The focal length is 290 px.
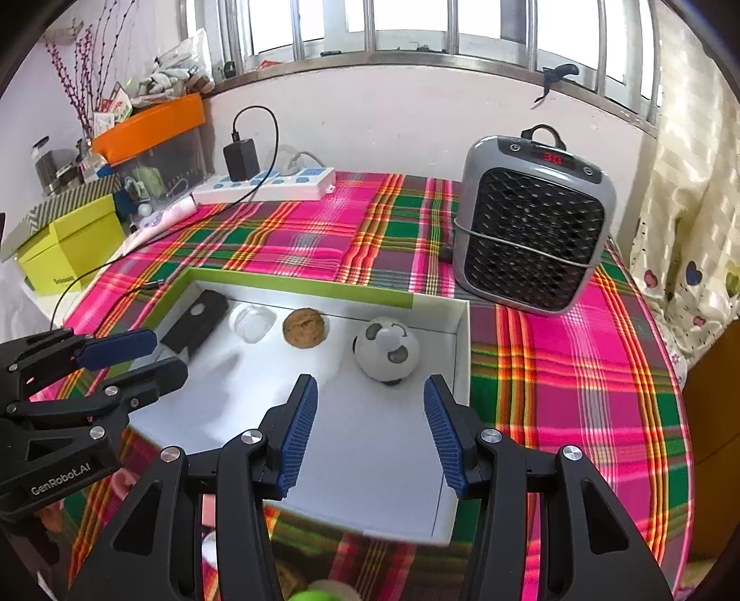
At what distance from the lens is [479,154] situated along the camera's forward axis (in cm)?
16.0

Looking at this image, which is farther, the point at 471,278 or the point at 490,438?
the point at 471,278

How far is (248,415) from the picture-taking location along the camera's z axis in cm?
16.7

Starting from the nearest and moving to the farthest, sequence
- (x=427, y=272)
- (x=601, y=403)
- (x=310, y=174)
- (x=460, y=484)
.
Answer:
(x=460, y=484) → (x=601, y=403) → (x=427, y=272) → (x=310, y=174)

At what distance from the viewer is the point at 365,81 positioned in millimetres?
375

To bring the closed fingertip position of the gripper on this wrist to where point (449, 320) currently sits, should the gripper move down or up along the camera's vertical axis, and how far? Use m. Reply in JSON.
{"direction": "up", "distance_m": 0.029}

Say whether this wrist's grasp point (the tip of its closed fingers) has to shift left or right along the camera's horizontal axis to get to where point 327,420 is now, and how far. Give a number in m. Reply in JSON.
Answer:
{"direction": "left", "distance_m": 0.026}

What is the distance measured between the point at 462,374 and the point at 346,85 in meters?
0.500

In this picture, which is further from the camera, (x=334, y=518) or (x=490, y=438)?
(x=334, y=518)

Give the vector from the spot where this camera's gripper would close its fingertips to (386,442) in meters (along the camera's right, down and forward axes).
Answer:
(0.010, 0.041, 0.024)

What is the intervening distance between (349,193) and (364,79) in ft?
0.753

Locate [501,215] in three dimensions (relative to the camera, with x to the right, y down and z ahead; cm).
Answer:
(9.0, -6.4, 17.0)

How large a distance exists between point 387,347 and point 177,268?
0.276 meters

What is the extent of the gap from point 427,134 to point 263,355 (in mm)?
447

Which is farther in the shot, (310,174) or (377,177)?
(377,177)

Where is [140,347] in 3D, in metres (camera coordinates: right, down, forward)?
(-0.145, 0.024, 0.137)

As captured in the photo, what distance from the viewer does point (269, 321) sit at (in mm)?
211

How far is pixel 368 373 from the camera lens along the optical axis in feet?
0.593

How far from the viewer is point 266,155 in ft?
1.682

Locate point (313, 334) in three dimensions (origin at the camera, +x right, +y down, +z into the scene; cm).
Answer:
(-3.7, 1.6, 18.9)

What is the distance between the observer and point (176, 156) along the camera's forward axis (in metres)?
0.425

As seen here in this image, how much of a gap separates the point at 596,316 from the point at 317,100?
1.786ft

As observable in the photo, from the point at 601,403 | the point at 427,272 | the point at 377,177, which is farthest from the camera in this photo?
the point at 377,177

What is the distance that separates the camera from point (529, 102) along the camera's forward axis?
323 millimetres

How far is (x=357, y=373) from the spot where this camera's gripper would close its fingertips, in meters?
0.059

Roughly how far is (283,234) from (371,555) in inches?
12.15

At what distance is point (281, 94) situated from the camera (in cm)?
41.4
